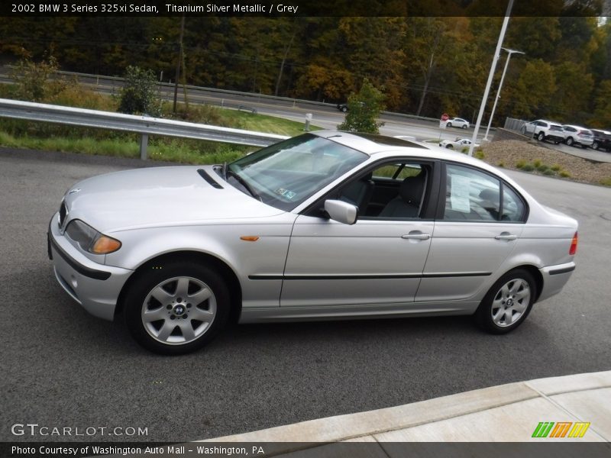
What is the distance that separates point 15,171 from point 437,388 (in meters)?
7.01

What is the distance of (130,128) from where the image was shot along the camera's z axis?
10.4 m

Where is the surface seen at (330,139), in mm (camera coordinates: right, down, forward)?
(222, -803, 5121)

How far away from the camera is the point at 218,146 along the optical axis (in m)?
13.2

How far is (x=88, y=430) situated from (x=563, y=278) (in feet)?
14.5

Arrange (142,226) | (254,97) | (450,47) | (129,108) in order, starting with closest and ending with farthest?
(142,226)
(129,108)
(254,97)
(450,47)

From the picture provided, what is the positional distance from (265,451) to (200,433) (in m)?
0.41

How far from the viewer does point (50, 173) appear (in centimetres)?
863

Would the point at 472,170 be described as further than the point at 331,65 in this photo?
No

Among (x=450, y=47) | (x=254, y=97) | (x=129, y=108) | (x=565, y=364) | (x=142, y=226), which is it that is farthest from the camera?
(x=450, y=47)

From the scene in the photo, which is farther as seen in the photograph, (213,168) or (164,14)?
(164,14)

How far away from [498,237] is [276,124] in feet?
140

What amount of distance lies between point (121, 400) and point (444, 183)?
303 centimetres

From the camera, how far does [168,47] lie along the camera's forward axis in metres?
63.2

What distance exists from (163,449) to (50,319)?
172 centimetres

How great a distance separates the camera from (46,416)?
309 cm

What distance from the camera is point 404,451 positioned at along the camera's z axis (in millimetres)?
3219

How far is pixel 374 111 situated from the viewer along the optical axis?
1916 cm

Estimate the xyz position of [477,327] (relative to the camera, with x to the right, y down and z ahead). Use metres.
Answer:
(1.61, 0.92, 5.35)

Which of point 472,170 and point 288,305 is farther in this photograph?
point 472,170

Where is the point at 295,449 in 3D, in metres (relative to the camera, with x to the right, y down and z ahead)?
(-0.06, 1.18, 3.06)

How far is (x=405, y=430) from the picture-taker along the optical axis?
3.42 meters

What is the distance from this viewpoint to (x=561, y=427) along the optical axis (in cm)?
376
